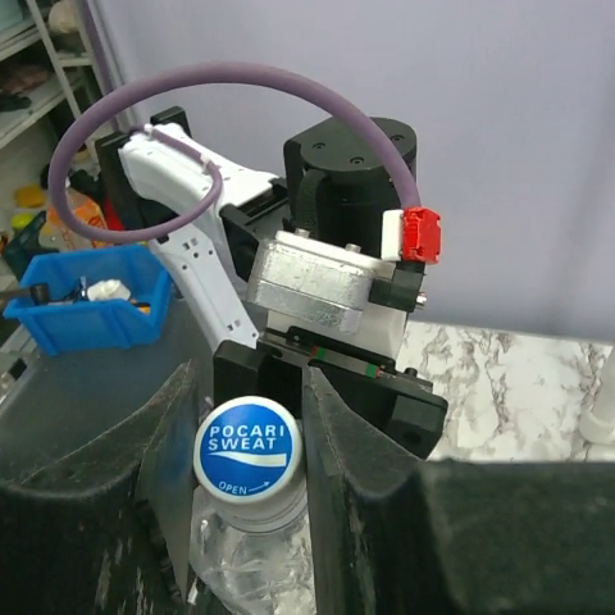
[request] Am I, at my fingertips, closer than 30 millimetres to the bottle @ (251, 554)? (yes/no)
[reply] No.
